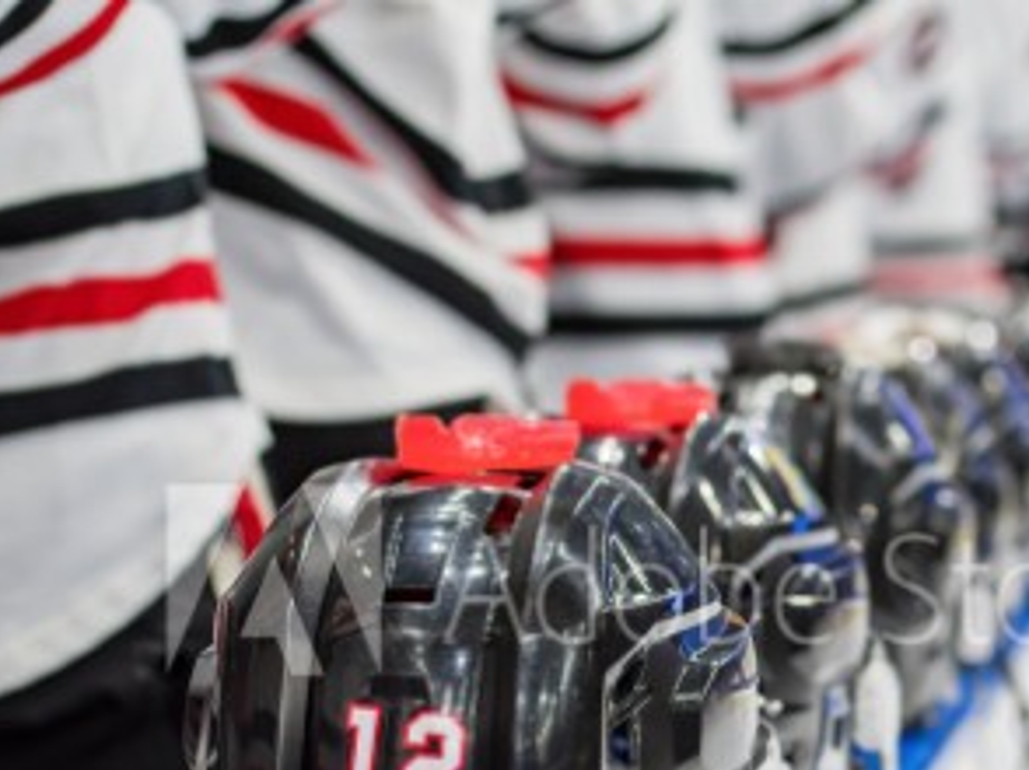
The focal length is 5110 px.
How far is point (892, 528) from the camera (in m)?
2.544
